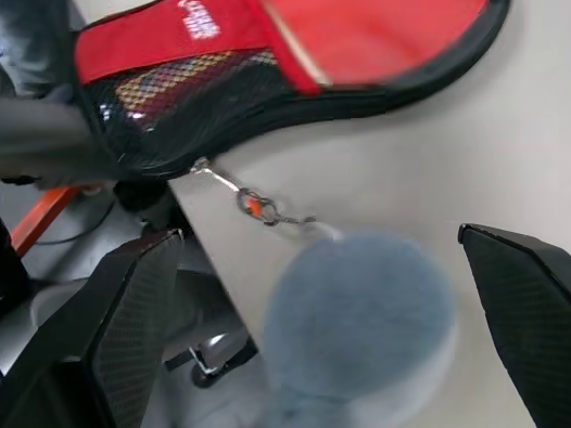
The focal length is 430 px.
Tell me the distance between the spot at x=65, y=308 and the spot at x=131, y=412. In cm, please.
about 2.1 cm
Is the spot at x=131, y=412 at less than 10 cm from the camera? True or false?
true
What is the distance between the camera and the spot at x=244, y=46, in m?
about 0.246 m
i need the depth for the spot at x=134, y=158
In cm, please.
about 23.3 cm
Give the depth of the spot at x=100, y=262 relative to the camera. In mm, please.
about 79 mm
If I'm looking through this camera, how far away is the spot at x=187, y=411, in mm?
about 890 mm
